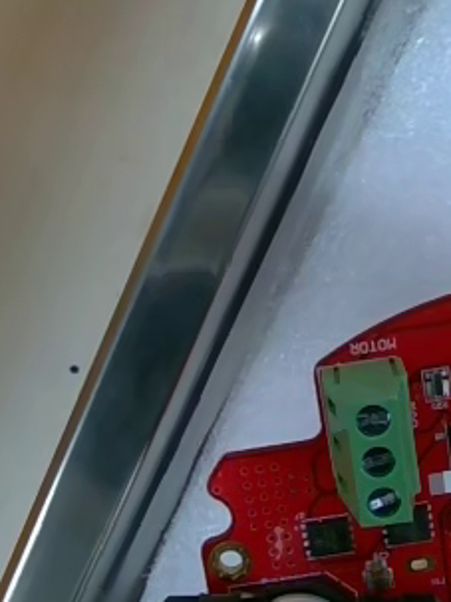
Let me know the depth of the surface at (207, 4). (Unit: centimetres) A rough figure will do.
14 centimeters

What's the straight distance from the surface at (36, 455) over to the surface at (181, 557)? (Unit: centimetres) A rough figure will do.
4 centimeters

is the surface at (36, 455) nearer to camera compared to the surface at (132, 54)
No

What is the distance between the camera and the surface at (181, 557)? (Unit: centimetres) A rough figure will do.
16 centimeters

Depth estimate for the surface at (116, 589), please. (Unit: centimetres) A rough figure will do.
15 centimeters

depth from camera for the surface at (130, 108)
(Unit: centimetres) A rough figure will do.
14 centimeters

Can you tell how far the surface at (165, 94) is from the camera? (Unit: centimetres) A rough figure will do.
14 centimeters

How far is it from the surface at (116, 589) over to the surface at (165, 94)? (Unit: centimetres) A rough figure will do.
9 centimeters

